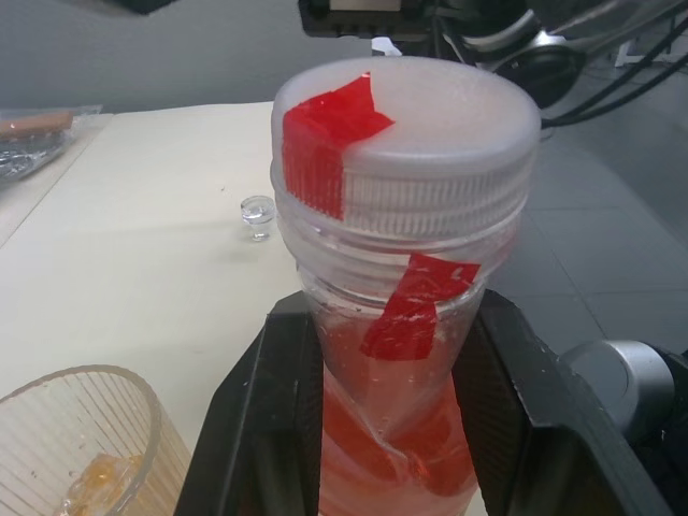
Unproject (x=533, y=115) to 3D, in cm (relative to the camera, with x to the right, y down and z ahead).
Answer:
(2.7, -2.0, 6.2)

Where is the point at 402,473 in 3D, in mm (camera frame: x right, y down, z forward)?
(12, 47, 89)

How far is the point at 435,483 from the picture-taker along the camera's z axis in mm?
92

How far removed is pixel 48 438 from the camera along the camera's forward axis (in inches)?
5.98

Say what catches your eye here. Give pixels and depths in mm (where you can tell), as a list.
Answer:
- juice bottle (391, 450): 87 mm
- cap (409, 135)

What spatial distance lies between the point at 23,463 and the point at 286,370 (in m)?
0.145

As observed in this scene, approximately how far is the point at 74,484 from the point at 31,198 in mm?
366

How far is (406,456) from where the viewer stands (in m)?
0.088

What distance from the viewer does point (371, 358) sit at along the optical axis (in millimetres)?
68

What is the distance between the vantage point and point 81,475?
167 mm

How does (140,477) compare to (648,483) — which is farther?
(140,477)

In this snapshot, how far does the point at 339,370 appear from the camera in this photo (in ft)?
0.246

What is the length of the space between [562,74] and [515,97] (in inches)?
9.37

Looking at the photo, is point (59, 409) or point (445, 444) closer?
point (445, 444)

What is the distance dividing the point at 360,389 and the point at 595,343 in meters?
0.397

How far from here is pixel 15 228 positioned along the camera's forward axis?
1.247ft

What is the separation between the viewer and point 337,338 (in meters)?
0.069

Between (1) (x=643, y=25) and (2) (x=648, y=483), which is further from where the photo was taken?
(1) (x=643, y=25)
